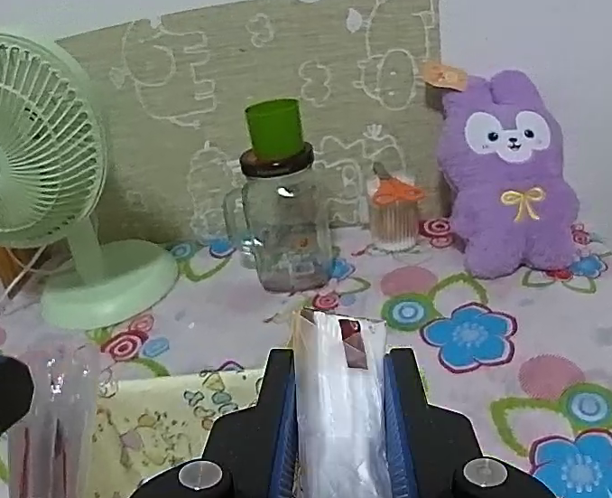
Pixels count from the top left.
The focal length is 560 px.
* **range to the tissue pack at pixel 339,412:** 10.8 centimeters
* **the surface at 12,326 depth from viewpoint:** 57.3 centimeters
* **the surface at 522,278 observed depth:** 51.7 centimeters
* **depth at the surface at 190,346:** 51.0 centimeters
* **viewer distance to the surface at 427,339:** 46.5 centimeters
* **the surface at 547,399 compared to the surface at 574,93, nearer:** The surface at 547,399
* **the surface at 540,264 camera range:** 51.5 centimeters
